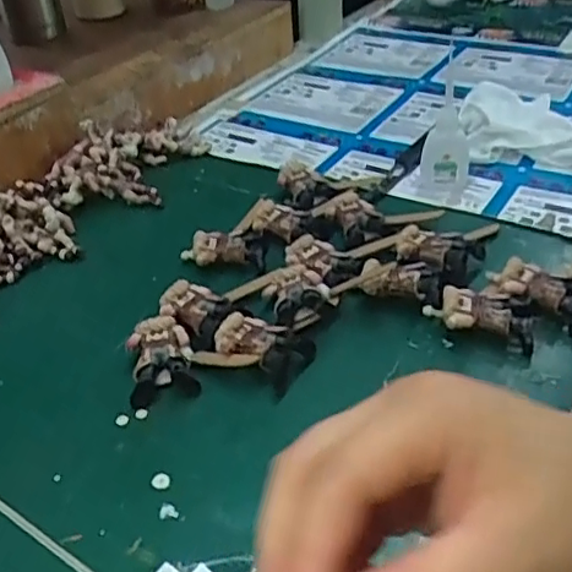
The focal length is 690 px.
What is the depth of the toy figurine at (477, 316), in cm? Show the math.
Edges: (422, 307), (533, 345)
Actual span ≈ 6.9 cm
Span in the image = √((533 - 422)² + (345 - 307)²) = 117 px
Distance = focal length · actual span / span in the image = 690 · 6.9 / 117 = 40.7 cm
